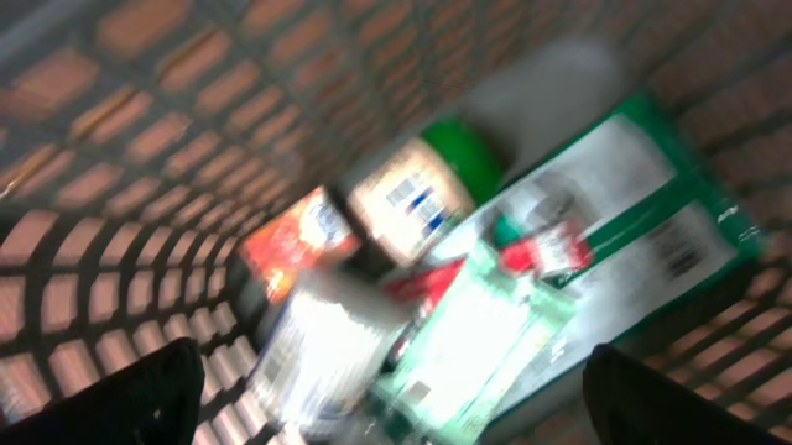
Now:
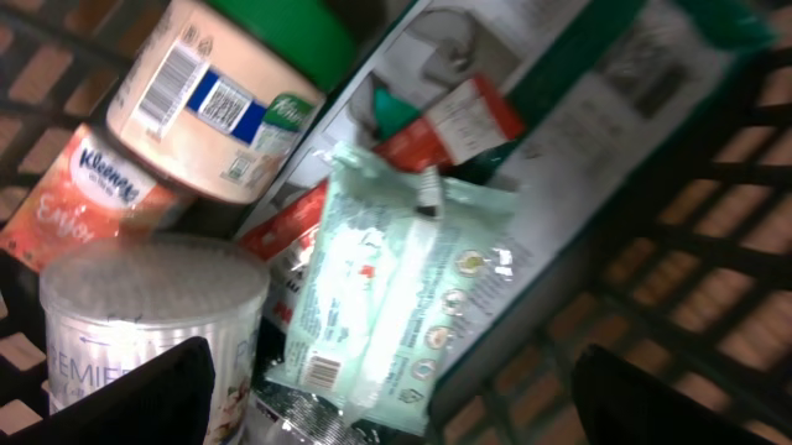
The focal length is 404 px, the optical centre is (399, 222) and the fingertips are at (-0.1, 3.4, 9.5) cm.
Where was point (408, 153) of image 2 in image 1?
[516, 259]
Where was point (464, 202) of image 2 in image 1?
[545, 298]
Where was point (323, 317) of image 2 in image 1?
[429, 356]
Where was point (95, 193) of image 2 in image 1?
[312, 231]
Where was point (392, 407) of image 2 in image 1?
[454, 432]
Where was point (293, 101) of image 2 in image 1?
[462, 212]
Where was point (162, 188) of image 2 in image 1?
[354, 236]
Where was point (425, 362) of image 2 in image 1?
[486, 404]
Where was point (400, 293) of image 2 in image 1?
[488, 349]
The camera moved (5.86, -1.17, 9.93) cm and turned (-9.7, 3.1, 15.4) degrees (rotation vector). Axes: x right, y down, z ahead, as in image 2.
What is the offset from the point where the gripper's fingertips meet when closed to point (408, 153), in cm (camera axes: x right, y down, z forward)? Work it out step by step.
Same point in image 1: (516, 259)
Lens distortion: small
Corrected for the turn = (516, 259) rotated by (9.7, -3.1, -15.4) degrees = (490, 162)
Parallax in x = 490 - 408 = 82 px
Pixels from centre = 490 - 399 = 91 px
Depth = (focal length * move right - pixels from centre * move ahead) / parallax = (404 * 5.86 - 91 * 9.93) / 82 = (2367.44 - 903.63) / 82 = 1463.81 / 82 = 17.9 cm
Right of the camera = (x - centre x) * depth / focal length = (408 - 399) * 17.9 / 404 = 0.4 cm
Down from the camera = (y - centre y) * depth / focal length = (153 - 222) * 17.9 / 404 = -3.1 cm
From the fingertips = (right, down, depth) - fingertips = (0.4, -3.1, 17.9) - (-0.1, 3.4, 9.5) = (0.5, -6.5, 8.4) cm
Between the fingers? no
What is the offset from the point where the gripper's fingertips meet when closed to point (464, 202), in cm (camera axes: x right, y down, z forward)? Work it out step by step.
Same point in image 1: (545, 298)
Lens distortion: small
Corrected for the turn = (545, 298) rotated by (9.7, -3.1, -15.4) degrees = (525, 192)
Parallax in x = 525 - 464 = 61 px
Pixels from centre = 525 - 399 = 126 px
Depth = (focal length * move right - pixels from centre * move ahead) / parallax = (404 * 5.86 - 126 * 9.93) / 61 = (2367.44 - 1251.18) / 61 = 1116.26 / 61 = 18.3 cm
Right of the camera = (x - centre x) * depth / focal length = (464 - 399) * 18.3 / 404 = 2.9 cm
Down from the camera = (y - centre y) * depth / focal length = (202 - 222) * 18.3 / 404 = -0.9 cm
From the fingertips = (right, down, depth) - fingertips = (2.9, -0.9, 18.3) - (-0.1, 3.4, 9.5) = (3.0, -4.3, 8.8) cm
Between the fingers? no
